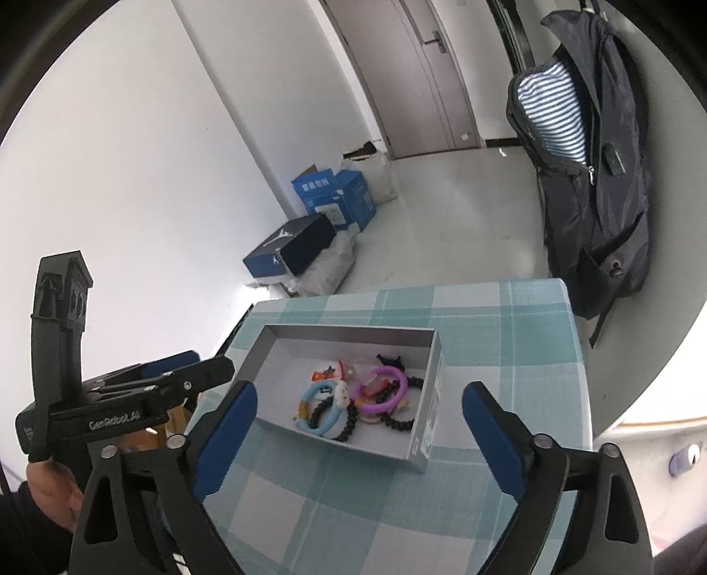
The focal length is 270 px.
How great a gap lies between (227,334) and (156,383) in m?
1.06

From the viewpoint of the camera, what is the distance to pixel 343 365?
0.25 metres

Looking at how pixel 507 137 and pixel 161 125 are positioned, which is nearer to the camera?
pixel 161 125

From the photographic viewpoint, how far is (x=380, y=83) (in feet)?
5.65

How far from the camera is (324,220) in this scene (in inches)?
45.14

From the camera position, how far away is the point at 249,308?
1.15 m

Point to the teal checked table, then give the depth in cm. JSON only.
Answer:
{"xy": [507, 354], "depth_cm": 21.9}

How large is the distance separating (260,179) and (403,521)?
1.36m

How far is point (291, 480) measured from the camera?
21.0 centimetres

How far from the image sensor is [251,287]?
44.50 inches

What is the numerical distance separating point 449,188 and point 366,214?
524mm

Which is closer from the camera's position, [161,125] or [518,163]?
[161,125]

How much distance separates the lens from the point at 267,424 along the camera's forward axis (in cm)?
21.4

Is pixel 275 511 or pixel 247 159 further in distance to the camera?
pixel 247 159

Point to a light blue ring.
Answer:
(320, 408)

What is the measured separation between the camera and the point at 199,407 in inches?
12.26

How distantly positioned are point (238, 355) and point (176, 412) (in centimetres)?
62.4

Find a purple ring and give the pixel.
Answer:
(384,389)

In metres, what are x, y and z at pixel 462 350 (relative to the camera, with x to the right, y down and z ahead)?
(0.095, 0.041, 0.242)

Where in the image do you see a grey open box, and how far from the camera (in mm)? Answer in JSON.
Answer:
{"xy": [348, 332], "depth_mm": 235}

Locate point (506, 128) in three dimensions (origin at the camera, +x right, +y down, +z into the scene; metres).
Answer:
(1.157, -1.423, 1.602)
